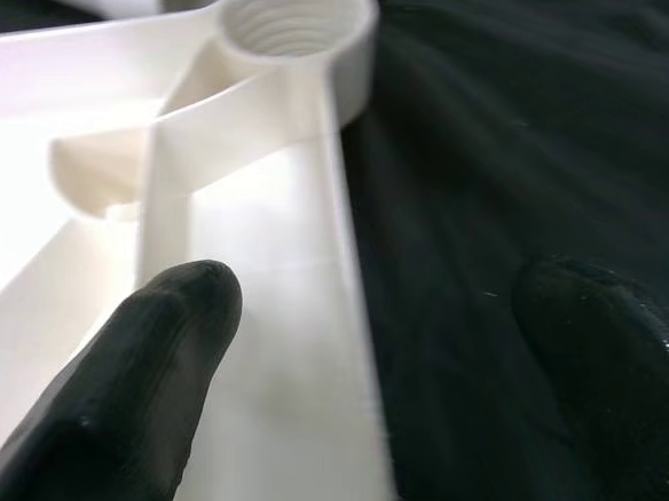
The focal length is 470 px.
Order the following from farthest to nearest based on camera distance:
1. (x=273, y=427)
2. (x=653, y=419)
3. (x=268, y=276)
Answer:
(x=268, y=276), (x=273, y=427), (x=653, y=419)

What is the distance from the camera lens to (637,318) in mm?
67

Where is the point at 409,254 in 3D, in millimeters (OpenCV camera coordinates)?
(27, 2, 168)

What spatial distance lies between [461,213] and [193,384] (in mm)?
132

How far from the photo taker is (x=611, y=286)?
7.4cm

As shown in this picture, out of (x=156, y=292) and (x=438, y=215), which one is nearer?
(x=156, y=292)

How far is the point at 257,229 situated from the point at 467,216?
3.14 inches

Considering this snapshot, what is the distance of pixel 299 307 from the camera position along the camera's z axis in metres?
0.139

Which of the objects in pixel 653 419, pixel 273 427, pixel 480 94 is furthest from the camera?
pixel 480 94

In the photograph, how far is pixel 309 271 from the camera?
14.5cm

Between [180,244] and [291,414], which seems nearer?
[291,414]

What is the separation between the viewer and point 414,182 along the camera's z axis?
0.191 m

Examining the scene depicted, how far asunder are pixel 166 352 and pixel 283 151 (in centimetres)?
12.2

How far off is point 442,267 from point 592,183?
7.8 cm

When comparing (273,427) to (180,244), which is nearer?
(273,427)

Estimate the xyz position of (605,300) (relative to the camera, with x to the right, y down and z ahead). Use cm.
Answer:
(4.3, 0.8, 7.2)

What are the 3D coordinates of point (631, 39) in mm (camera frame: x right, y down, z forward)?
(158, -113, 245)

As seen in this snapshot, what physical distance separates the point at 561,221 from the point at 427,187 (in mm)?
52

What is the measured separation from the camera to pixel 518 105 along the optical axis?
218 mm

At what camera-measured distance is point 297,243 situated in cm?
15.3

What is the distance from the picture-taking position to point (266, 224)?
16.0cm

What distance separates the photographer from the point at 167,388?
0.066m
